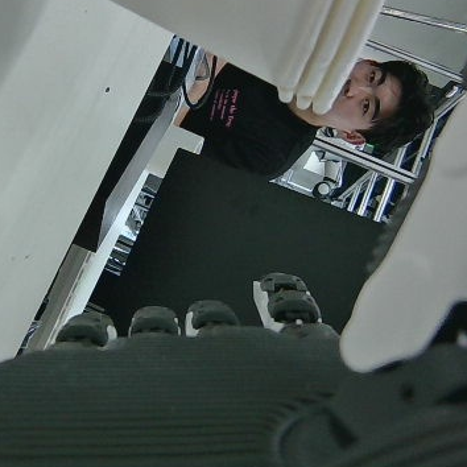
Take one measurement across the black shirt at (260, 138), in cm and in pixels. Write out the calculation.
Real size: about 24.1 cm
Opposite edges: (210, 99), (292, 163)
Size in the image = sqrt((292 - 210)^2 + (163 - 99)^2) = 104 px
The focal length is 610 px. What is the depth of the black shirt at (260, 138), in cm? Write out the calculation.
Depth = focal length * real size / size in the image = 610 * 24.1 / 104 = 141.4 cm
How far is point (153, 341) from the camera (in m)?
0.098
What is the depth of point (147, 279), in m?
0.629
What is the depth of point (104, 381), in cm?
8.7
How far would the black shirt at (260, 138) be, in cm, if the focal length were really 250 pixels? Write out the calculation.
Depth = focal length * real size / size in the image = 250 * 24.1 / 104 = 57.9 cm
